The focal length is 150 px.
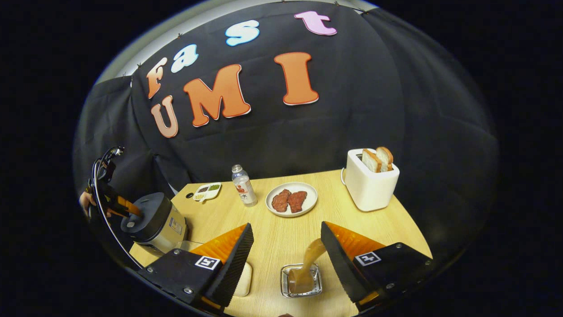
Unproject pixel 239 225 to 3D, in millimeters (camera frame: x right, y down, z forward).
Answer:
(-153, 274, 455)

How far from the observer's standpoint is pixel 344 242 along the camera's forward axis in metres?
0.090

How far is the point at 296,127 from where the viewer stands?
669 mm

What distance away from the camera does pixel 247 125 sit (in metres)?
0.690

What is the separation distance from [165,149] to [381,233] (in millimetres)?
1315

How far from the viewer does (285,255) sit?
0.308 meters

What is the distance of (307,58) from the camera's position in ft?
1.675

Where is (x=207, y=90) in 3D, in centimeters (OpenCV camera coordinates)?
(-38.7, -40.3, 60.1)

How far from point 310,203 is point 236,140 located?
507 mm

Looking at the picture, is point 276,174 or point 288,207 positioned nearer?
point 288,207

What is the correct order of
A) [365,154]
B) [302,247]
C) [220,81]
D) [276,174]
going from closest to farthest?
[302,247]
[365,154]
[220,81]
[276,174]

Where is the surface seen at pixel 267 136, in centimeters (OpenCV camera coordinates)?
(-7.0, -12.6, 70.4)

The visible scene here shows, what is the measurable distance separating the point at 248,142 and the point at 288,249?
58.6cm

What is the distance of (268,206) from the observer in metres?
0.516

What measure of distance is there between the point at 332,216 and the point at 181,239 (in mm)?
527

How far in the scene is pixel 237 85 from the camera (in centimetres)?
59.6

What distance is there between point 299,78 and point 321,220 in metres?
0.660

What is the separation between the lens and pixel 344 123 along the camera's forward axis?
2.062ft

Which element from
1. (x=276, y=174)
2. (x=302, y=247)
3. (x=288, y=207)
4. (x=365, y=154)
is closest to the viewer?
(x=302, y=247)

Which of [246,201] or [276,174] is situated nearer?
[246,201]

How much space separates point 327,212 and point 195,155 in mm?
817

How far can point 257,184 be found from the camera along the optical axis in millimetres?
720

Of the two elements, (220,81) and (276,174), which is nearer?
(220,81)
